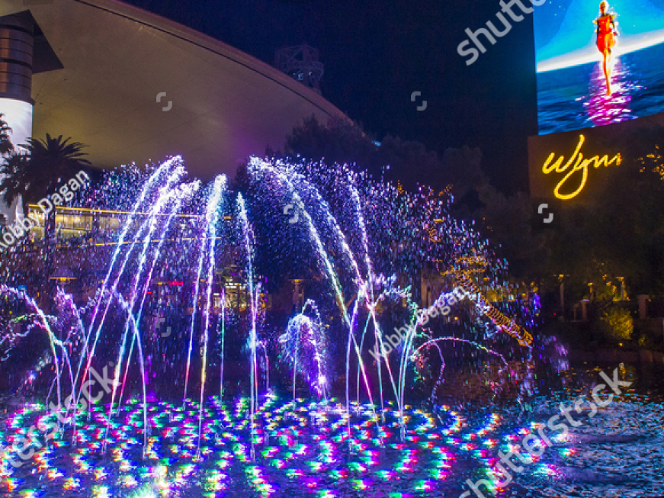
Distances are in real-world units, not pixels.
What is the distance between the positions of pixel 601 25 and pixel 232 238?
1433 inches

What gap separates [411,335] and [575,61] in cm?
4112

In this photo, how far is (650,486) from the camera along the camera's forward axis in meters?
6.61

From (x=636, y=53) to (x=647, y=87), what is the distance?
2.47m

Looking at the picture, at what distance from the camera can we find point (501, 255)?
1200 inches

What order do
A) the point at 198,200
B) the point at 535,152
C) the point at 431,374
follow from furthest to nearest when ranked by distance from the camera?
the point at 535,152 > the point at 198,200 > the point at 431,374

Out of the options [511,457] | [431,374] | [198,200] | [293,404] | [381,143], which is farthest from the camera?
[198,200]

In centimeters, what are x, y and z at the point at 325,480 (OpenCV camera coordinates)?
(-7, 205, 679)

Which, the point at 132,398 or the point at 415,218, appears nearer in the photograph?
the point at 132,398

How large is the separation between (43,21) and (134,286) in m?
26.4

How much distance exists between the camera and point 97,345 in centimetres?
1884

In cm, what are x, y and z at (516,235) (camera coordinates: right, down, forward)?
(729, -55, 3110)

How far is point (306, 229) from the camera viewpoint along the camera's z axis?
85.8 ft

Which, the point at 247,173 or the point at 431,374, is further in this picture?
the point at 247,173

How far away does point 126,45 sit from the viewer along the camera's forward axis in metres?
48.5

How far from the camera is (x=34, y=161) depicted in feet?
130

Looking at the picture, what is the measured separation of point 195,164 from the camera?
60135 mm

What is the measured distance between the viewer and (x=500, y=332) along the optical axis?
22789mm

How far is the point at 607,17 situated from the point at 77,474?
5329 centimetres

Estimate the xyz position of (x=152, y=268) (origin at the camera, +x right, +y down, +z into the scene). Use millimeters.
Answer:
(-7111, 756, 30016)

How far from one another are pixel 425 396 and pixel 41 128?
50217 millimetres

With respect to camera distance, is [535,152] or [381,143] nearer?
[381,143]

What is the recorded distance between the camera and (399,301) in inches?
933
